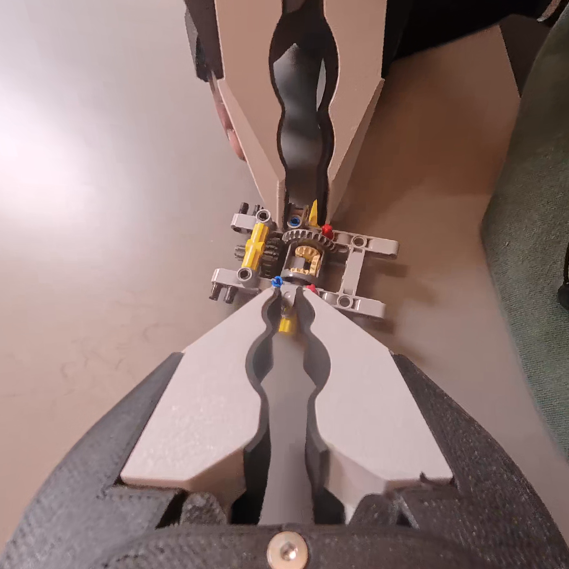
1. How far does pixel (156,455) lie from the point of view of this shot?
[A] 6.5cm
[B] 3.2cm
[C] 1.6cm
[A] 6.5cm
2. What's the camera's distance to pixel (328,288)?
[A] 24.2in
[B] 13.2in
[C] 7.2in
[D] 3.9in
[C] 7.2in
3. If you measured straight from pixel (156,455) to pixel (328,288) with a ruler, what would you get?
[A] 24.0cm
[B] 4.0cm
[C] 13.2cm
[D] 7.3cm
[C] 13.2cm
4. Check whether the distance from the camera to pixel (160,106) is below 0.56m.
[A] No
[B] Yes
[B] Yes
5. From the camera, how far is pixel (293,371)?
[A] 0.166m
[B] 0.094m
[A] 0.166m
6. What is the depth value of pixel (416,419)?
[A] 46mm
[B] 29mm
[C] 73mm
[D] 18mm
[C] 73mm
